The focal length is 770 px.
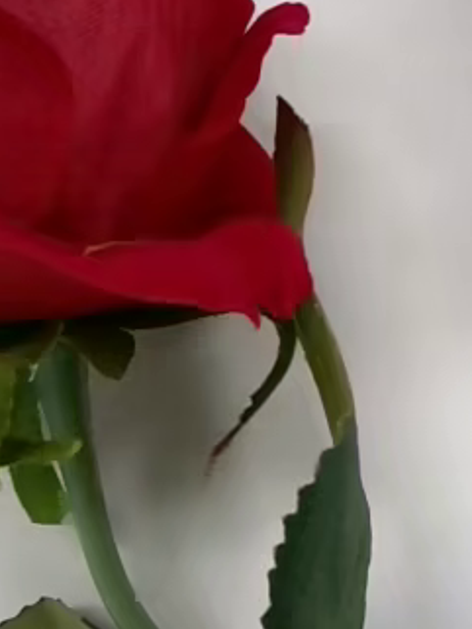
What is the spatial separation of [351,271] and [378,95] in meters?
0.032

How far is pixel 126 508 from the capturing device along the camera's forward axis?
121 mm

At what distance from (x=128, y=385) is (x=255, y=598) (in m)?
0.040

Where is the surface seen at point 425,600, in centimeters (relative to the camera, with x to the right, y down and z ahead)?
(3.1, 4.6, 12.2)

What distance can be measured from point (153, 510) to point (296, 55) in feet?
0.265

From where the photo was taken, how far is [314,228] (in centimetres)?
13.0

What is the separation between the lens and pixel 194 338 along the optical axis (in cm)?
12.6

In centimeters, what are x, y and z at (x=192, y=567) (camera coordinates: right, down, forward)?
(-0.7, 4.0, 12.0)

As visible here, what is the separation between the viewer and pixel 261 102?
13.3cm

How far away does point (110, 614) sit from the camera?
0.377 feet

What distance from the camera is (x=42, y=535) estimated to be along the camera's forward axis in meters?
0.119

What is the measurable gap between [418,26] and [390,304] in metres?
0.050

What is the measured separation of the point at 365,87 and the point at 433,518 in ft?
0.243

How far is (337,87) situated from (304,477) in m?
0.067

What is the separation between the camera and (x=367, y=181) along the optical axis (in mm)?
132

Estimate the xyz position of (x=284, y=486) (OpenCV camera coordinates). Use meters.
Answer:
(0.008, 0.028, 0.123)

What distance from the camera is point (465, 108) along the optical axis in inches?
5.34

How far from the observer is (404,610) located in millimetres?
122
